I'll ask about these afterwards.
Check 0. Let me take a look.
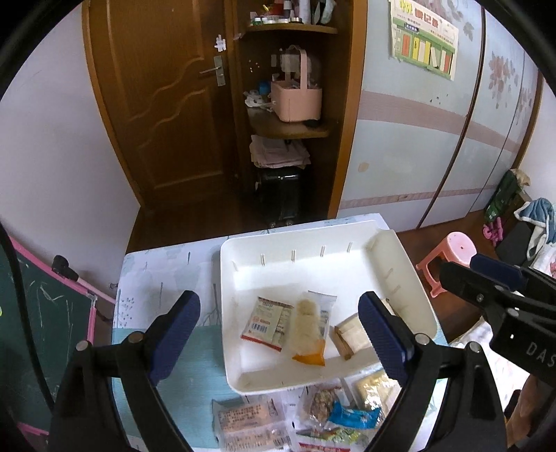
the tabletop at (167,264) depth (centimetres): 42.1
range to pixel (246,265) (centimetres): 40.7
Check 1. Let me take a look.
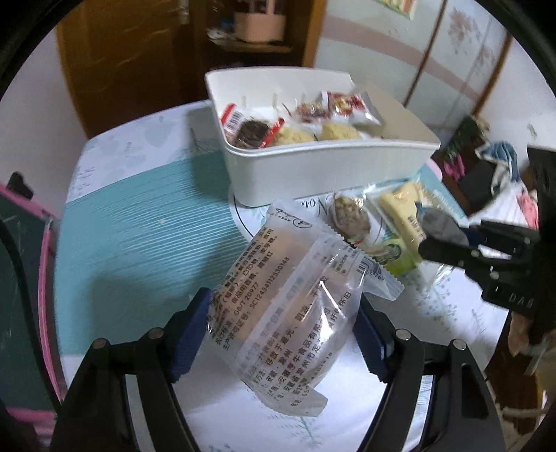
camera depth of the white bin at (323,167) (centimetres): 20.2
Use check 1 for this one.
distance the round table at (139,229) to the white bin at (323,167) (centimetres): 21.0
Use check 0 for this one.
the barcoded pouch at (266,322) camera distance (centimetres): 32.6
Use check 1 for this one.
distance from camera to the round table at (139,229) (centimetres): 20.6
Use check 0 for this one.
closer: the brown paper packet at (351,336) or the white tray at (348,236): brown paper packet
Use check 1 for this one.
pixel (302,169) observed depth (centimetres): 19.5
